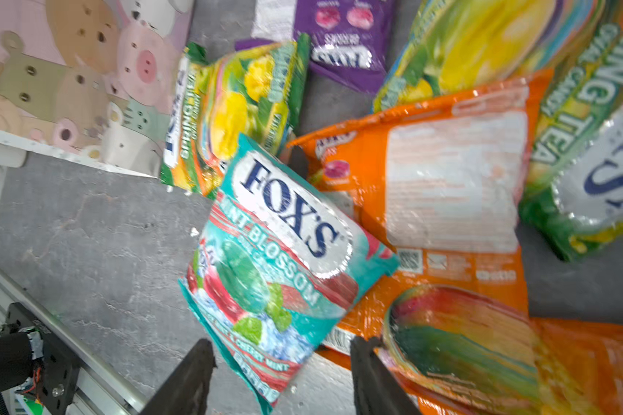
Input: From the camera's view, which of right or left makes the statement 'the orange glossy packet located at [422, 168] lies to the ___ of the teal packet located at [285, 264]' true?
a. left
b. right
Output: b
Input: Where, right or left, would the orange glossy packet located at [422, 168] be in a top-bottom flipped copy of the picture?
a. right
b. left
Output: a
